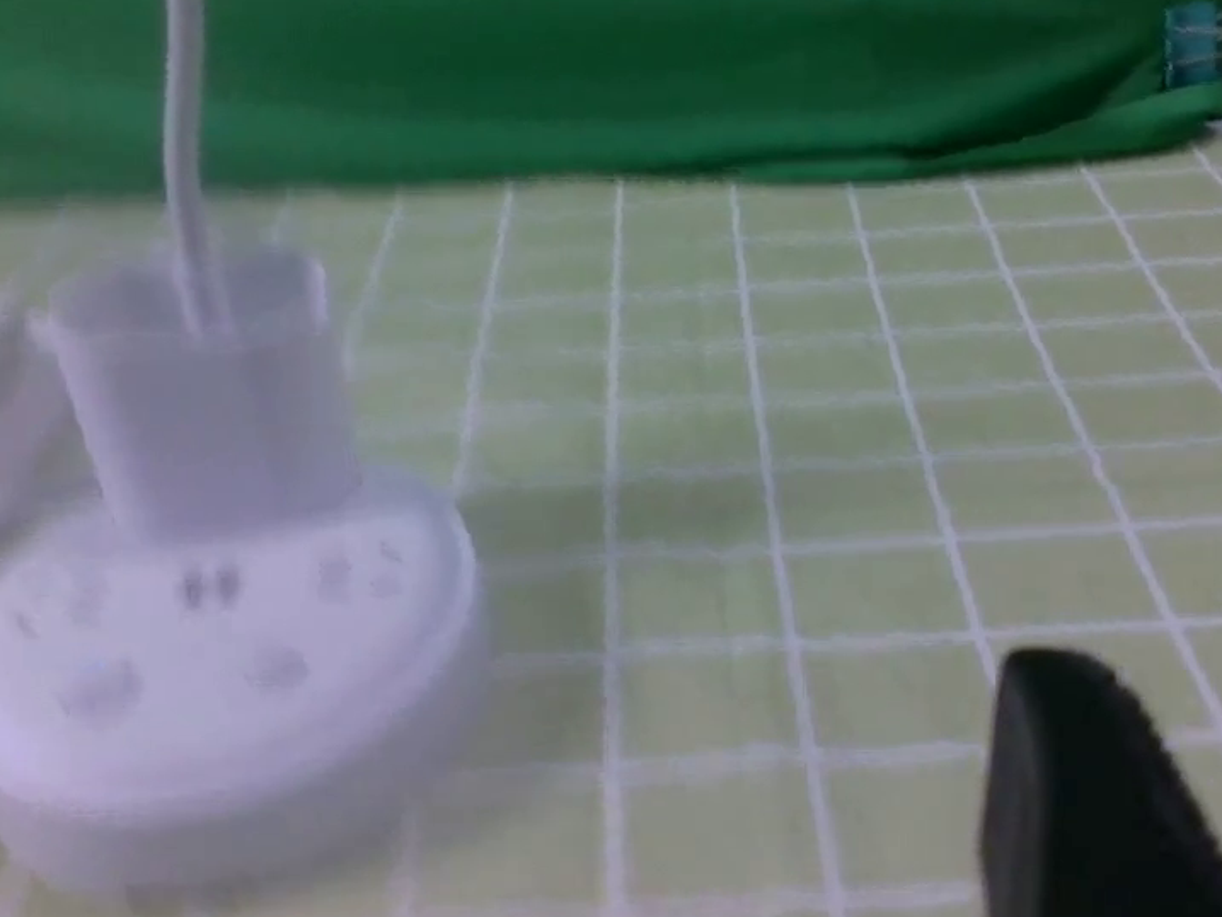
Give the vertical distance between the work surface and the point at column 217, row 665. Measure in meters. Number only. 0.03
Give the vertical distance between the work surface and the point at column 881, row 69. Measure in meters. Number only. 0.04
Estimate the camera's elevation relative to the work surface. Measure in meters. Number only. 0.27
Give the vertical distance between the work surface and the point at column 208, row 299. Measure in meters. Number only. 0.09
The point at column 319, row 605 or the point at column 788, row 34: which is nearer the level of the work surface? point at column 319, row 605
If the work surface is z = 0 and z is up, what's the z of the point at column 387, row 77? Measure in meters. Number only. 0.05
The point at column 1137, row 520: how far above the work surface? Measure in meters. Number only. 0.00
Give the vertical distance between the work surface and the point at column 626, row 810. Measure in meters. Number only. 0.00
